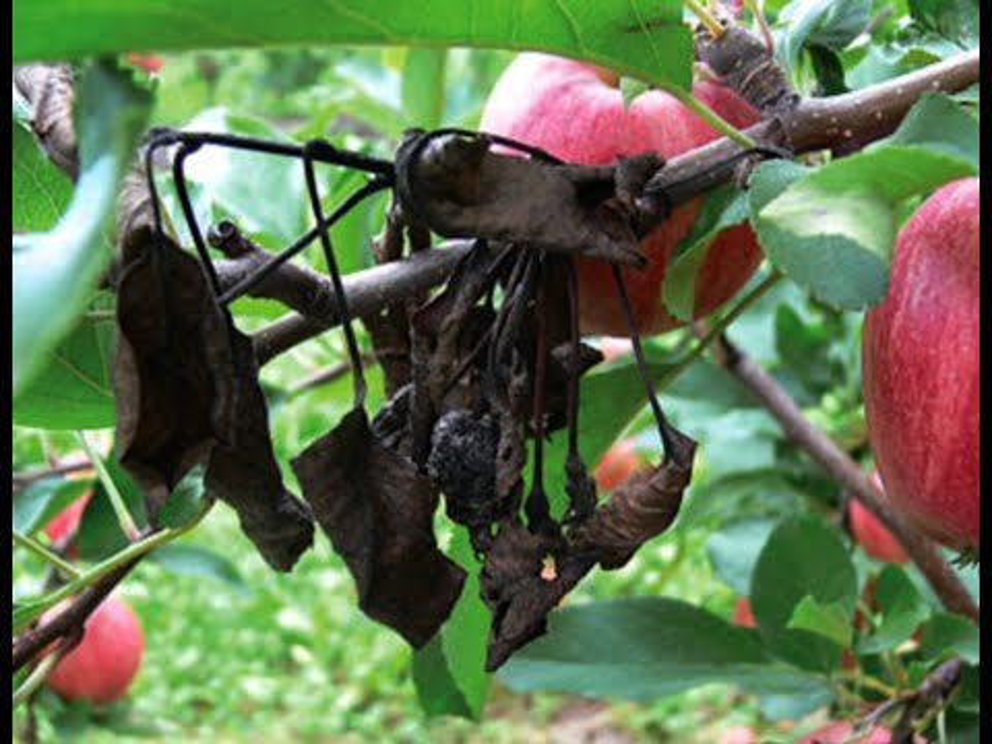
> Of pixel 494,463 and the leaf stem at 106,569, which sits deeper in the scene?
the leaf stem at 106,569
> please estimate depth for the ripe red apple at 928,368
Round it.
52 cm
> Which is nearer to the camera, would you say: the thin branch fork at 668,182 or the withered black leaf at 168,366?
the withered black leaf
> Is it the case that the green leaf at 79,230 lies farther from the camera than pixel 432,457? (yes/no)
no
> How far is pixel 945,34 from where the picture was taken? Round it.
57 cm
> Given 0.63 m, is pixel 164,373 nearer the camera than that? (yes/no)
yes
